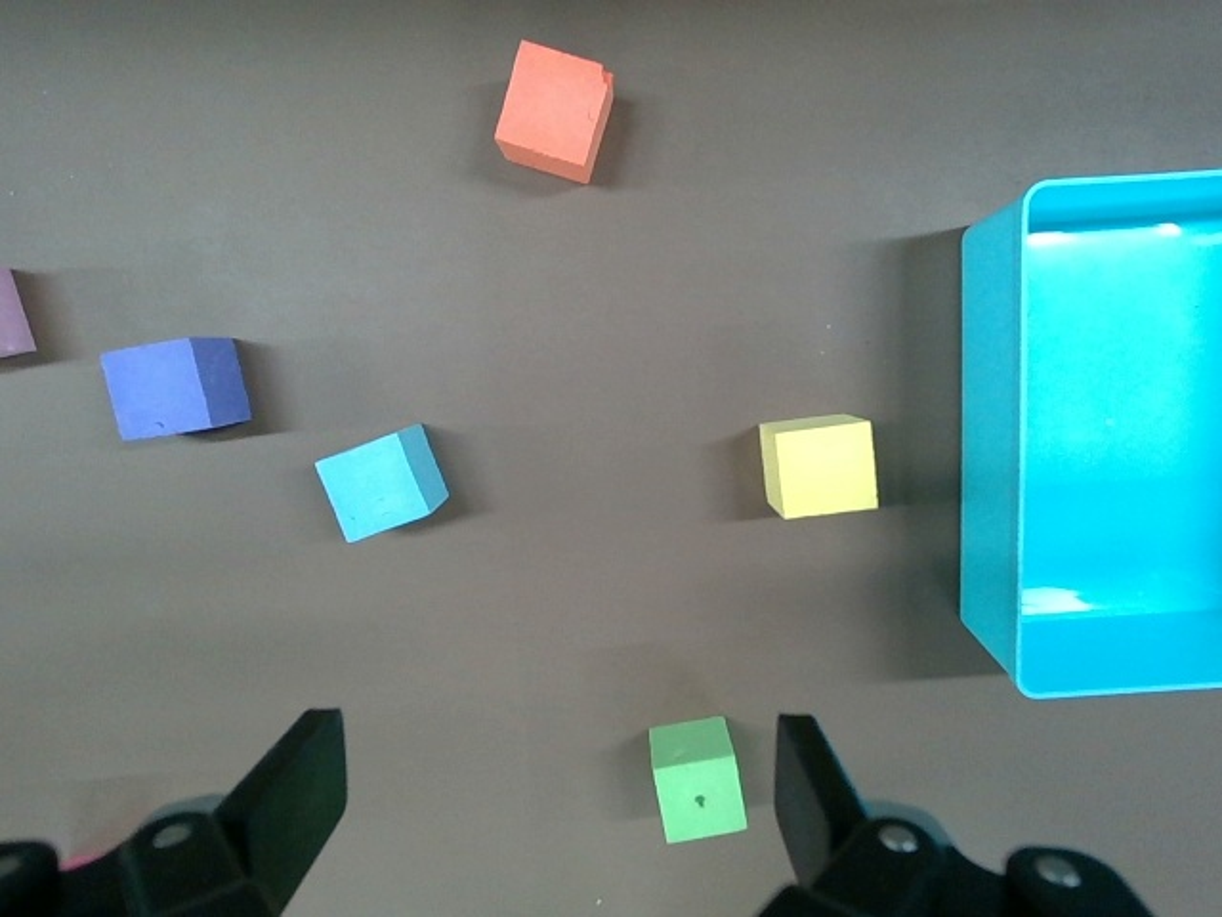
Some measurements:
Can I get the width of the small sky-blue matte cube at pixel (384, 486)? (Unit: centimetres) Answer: 7.6
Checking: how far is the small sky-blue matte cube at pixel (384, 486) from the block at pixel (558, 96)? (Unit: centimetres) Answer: 27.3
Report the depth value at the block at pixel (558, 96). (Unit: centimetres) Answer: 45.7
